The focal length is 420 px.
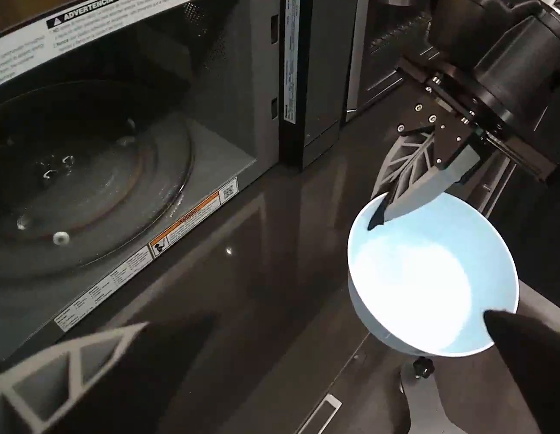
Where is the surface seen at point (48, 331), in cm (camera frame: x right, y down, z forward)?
(-22.5, 11.0, 41.2)

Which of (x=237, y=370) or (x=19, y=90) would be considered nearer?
(x=237, y=370)

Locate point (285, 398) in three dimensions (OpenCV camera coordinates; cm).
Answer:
(0.3, 17.6, 40.3)

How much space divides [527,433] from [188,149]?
1.227 m

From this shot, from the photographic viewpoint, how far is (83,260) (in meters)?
0.441

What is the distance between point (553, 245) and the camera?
1170 mm

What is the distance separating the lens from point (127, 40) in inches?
22.88

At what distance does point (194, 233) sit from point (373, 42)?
13.61 inches

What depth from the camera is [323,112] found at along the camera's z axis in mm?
535

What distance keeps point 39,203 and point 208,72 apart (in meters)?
0.244

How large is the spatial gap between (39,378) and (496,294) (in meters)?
0.273

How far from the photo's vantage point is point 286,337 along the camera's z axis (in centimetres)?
44.2

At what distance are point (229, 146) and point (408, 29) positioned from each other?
0.338 metres

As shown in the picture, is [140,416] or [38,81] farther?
[38,81]

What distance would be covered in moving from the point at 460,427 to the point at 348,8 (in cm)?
114.3

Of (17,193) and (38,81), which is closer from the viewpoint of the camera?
(17,193)

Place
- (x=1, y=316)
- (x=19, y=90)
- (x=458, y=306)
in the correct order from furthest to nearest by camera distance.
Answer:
(x=19, y=90), (x=1, y=316), (x=458, y=306)

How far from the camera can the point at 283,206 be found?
551 mm

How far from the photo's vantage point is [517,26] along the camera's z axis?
0.214 meters

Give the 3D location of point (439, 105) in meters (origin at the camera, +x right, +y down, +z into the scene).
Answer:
(0.102, -0.072, 0.256)

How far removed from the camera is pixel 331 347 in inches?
17.14

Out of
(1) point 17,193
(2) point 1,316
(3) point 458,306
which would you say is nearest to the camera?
(3) point 458,306

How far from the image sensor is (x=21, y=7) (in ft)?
0.861
